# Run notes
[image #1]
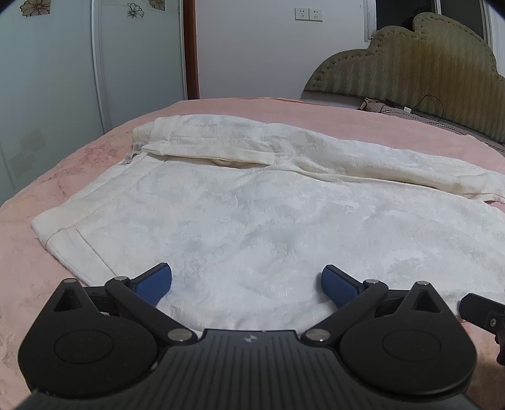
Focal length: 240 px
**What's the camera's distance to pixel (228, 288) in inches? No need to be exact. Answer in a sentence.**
The depth is 6 inches.

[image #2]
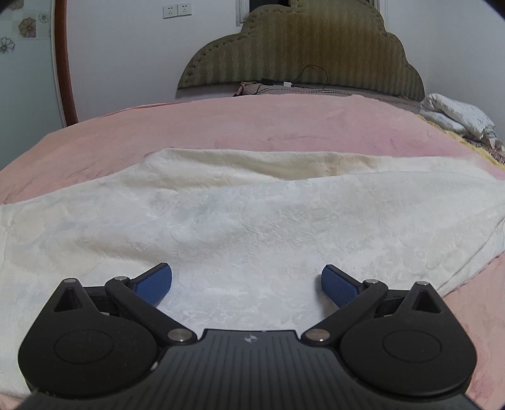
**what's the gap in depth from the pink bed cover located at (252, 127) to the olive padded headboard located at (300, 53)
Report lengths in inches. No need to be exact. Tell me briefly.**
About 33 inches further away.

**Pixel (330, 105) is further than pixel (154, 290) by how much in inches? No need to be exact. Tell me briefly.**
Something like 19 inches.

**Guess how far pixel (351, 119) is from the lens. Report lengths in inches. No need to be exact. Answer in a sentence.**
The depth is 20 inches.

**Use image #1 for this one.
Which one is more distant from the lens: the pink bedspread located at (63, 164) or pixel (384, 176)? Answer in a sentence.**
That's the pink bedspread located at (63, 164).

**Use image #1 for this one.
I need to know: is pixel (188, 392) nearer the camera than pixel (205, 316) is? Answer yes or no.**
Yes.

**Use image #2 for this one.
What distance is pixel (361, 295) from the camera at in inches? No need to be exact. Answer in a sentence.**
It's roughly 3 inches from the lens.

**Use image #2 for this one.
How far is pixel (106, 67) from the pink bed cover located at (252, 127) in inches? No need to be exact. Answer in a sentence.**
I'd say 58 inches.

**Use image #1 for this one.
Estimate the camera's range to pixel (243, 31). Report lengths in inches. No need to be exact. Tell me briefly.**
Depth: 52 inches.

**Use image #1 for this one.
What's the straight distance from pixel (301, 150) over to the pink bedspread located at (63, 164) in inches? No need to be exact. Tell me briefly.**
About 16 inches apart.

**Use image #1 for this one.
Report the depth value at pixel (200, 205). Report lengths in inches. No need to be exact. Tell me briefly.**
9 inches, roughly.

